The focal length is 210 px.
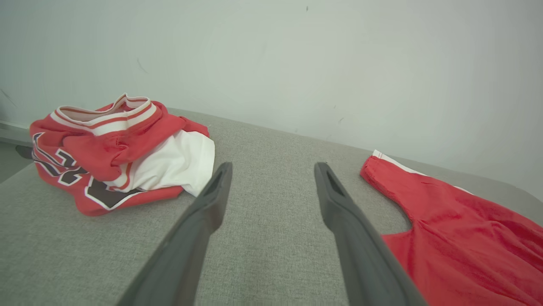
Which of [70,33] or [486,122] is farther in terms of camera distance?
[486,122]

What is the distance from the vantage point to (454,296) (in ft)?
0.632

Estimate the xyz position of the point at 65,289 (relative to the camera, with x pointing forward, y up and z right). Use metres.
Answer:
(0.143, -0.104, -0.150)

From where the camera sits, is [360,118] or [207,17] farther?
[360,118]

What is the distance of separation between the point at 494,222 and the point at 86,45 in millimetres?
902

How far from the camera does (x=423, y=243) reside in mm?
232

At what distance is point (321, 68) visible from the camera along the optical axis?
524 millimetres

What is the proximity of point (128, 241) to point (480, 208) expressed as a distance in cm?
47.4

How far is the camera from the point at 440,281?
20.2cm

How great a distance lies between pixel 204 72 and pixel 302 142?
326 mm

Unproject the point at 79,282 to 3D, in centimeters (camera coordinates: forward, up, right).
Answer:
(14.8, -10.1, -14.2)

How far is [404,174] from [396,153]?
326 millimetres

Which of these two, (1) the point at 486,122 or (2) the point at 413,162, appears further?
(1) the point at 486,122

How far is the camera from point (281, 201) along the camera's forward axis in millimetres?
248

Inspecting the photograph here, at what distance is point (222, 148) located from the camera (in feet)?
1.037

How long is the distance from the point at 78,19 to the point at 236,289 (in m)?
0.684

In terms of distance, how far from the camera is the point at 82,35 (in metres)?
0.498

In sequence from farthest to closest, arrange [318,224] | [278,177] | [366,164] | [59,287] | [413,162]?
[413,162]
[366,164]
[278,177]
[318,224]
[59,287]

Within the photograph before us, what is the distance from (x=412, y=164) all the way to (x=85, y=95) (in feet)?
2.855

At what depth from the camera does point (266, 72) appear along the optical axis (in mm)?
532

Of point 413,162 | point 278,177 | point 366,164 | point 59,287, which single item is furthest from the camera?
point 413,162

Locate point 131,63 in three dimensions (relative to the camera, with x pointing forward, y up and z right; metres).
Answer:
(0.531, 0.219, -0.357)

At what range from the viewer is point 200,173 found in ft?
0.776
